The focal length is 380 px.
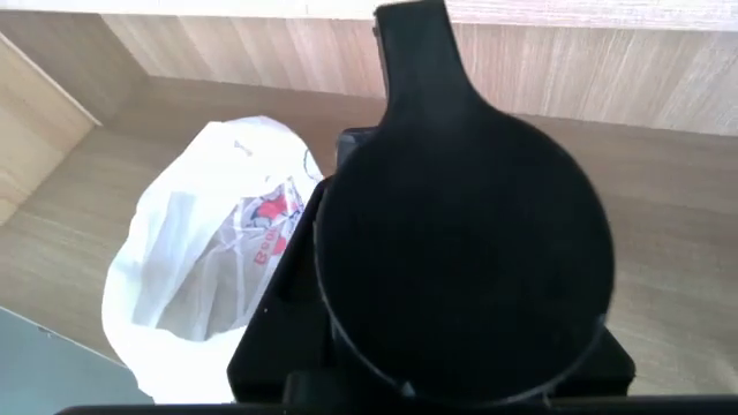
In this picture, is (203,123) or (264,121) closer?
(264,121)

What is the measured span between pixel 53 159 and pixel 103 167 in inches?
4.04

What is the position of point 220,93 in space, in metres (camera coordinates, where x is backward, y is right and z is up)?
(-0.698, -0.268, 0.208)

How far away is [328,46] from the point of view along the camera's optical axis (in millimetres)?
539

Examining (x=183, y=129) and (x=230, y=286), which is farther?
(x=183, y=129)

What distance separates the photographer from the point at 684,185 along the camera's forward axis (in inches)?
16.38

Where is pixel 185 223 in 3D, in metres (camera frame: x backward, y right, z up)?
(-0.479, -0.230, -0.023)

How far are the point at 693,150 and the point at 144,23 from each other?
0.835 m

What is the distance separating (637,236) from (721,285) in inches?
3.12

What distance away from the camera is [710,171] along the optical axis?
41.7 centimetres

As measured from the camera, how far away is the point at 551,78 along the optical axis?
17.51 inches

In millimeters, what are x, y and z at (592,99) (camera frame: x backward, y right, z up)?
(-449, 274, 128)

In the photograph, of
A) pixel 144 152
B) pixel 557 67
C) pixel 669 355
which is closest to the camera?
pixel 669 355

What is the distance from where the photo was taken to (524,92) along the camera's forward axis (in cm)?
47.6

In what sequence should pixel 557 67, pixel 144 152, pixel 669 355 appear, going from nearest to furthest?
pixel 669 355
pixel 557 67
pixel 144 152

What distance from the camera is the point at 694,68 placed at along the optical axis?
0.377 m

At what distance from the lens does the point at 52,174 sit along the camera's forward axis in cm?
66.4

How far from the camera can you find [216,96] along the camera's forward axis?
2.286 ft

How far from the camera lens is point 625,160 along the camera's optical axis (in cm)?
44.5

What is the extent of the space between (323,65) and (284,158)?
0.208m

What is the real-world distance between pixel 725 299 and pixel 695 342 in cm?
5.6

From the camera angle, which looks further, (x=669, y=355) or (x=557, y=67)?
(x=557, y=67)

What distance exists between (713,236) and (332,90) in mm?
524
